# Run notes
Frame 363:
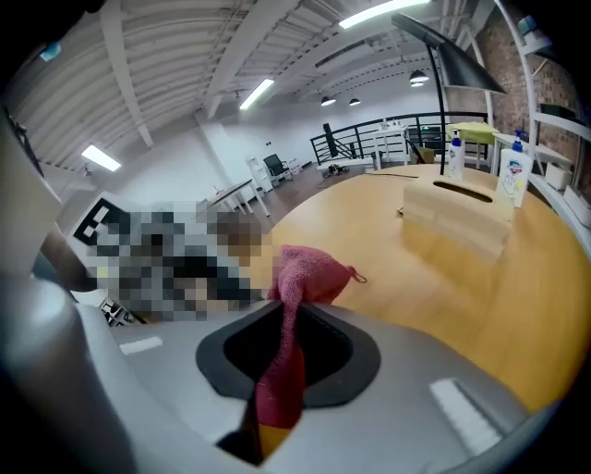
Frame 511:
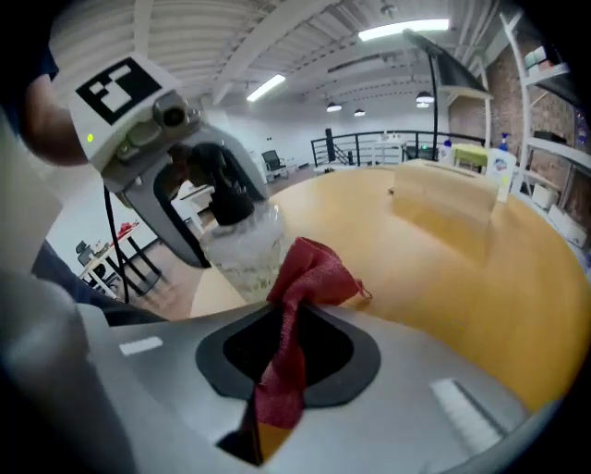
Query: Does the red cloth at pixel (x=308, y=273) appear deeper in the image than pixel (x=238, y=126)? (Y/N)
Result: N
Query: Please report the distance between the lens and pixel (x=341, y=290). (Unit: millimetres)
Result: 109 mm
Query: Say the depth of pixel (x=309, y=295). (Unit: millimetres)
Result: 102 mm
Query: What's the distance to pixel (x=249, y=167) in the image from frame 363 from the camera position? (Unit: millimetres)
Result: 3667 mm
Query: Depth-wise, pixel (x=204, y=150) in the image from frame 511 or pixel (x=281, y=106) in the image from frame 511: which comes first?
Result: Pixel (x=204, y=150) in the image from frame 511
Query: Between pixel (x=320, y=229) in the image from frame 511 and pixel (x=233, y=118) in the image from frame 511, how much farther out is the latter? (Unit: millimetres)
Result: 2682 mm
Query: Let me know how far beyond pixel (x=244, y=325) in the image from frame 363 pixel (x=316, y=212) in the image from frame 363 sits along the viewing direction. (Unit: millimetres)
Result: 423 mm
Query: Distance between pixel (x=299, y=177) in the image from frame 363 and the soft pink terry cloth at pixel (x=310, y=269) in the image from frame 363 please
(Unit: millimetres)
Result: 4251 mm
